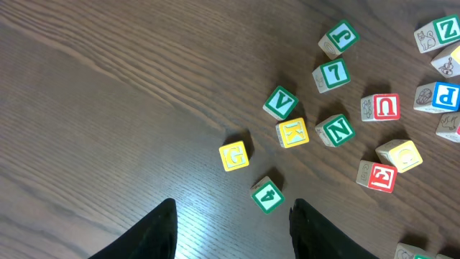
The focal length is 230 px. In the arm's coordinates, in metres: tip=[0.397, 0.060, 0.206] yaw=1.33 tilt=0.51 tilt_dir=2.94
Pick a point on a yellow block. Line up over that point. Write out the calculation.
Yellow block: pixel (405, 155)
Going straight down, the gripper lands at: (234, 165)
Gap right in the image ≈ 0.198 m
Gap up in the image ≈ 0.015 m
Image right, in the arm's axes = (cos(yaw), sin(yaw)) = (cos(1.33), sin(1.33)) = (0.238, 0.971)
Image up, in the arm's axes = (-sin(yaw), cos(yaw)) = (-0.971, 0.238)
Move = gap right * image right + gap up * image up = 0.198 * (0.238, 0.971) + 0.015 * (-0.971, 0.238) = (0.033, 0.196) m
Target = tip + move = (0.397, 0.060) + (0.033, 0.196) = (0.430, 0.256) m
Length of the move = sqrt(0.033^2 + 0.196^2) = 0.199 m
Lined up before moving (within 0.02 m)? 0.199 >= 0.02, so no
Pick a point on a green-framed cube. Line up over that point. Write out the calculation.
Green-framed cube: pixel (282, 101)
Going straight down, the gripper lands at: (234, 165)
Gap right in the image ≈ 0.057 m
Gap up in the image ≈ 0.076 m
Image right, in the arm's axes = (cos(yaw), sin(yaw)) = (cos(1.33), sin(1.33)) = (0.238, 0.971)
Image up, in the arm's axes = (-sin(yaw), cos(yaw)) = (-0.971, 0.238)
Move = gap right * image right + gap up * image up = 0.057 * (0.238, 0.971) + 0.076 * (-0.971, 0.238) = (-0.060, 0.073) m
Target = tip + move = (0.397, 0.060) + (-0.060, 0.073) = (0.337, 0.133) m
Length of the move = sqrt((-0.060)^2 + 0.073^2) = 0.094 m
Lined up before moving (within 0.02 m)? 0.094 >= 0.02, so no
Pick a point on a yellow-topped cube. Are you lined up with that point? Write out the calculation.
Yellow-topped cube: pixel (233, 155)
Going straight down, the gripper lands at: (234, 165)
Gap right in the image ≈ 0.000 m
Gap up in the image ≈ 0.012 m
Image right, in the arm's axes = (cos(yaw), sin(yaw)) = (cos(1.33), sin(1.33)) = (0.238, 0.971)
Image up, in the arm's axes = (-sin(yaw), cos(yaw)) = (-0.971, 0.238)
Move = gap right * image right + gap up * image up = 0.000 * (0.238, 0.971) + 0.012 * (-0.971, 0.238) = (-0.012, 0.003) m
Target = tip + move = (0.397, 0.060) + (-0.012, 0.003) = (0.385, 0.063) m
Length of the move = sqrt((-0.012)^2 + 0.003^2) = 0.012 m
Lined up (within 0.02 m)? 0.012 < 0.02, so yes
